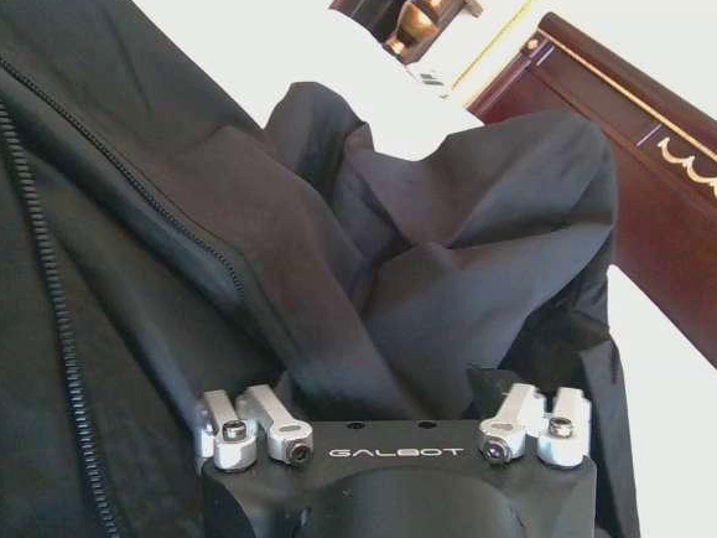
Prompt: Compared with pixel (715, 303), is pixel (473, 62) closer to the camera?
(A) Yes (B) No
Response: (B) No

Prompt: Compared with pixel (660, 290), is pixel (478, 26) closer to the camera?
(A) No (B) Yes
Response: (A) No

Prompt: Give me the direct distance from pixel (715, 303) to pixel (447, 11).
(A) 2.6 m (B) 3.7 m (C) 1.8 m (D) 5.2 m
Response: (C) 1.8 m

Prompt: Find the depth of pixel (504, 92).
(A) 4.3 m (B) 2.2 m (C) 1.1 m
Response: (B) 2.2 m

